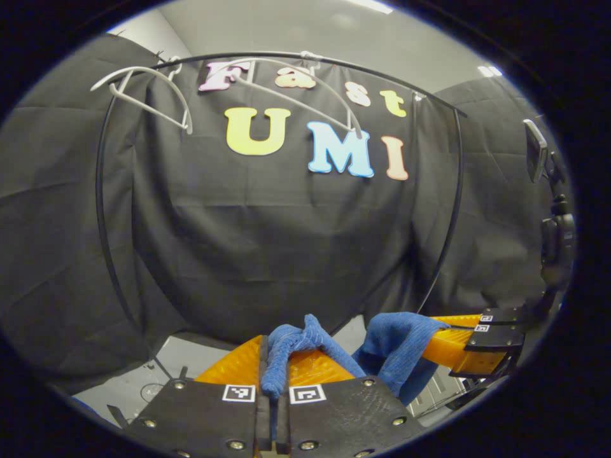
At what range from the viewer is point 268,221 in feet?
2.934

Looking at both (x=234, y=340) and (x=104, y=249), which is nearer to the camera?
(x=104, y=249)

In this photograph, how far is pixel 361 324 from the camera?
4.436ft

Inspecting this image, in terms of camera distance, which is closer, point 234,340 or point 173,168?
point 173,168

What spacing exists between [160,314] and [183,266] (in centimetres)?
39.2

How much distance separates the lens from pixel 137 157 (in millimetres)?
713

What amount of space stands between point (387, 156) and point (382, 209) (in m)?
0.360

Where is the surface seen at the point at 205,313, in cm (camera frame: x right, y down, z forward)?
(-51.1, 51.7, 90.0)

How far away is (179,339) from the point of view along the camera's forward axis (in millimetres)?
883

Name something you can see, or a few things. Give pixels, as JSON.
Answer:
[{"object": "blue knitted garment", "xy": [307, 340]}, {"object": "black rail", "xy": [370, 70]}]

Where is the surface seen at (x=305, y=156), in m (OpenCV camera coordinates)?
(0.012, -0.405, 0.942)

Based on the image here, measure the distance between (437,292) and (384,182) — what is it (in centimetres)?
79.4

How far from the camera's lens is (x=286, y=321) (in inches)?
39.73

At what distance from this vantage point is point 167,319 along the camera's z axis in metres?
0.848

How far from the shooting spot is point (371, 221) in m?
1.044

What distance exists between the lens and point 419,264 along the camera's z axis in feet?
3.547

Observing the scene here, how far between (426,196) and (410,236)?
28.8cm

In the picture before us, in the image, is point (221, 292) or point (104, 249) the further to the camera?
point (221, 292)
